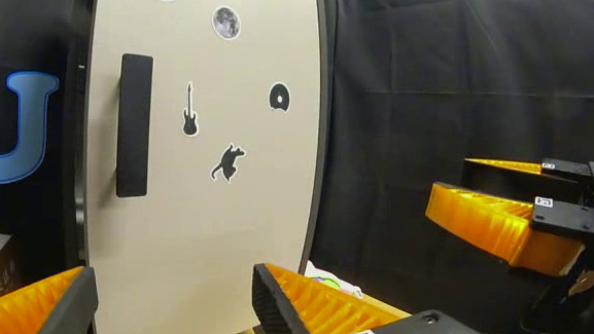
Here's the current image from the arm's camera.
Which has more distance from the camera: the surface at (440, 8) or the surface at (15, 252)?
The surface at (440, 8)
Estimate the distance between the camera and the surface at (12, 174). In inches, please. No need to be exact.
23 in
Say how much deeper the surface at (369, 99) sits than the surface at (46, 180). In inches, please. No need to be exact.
26 in
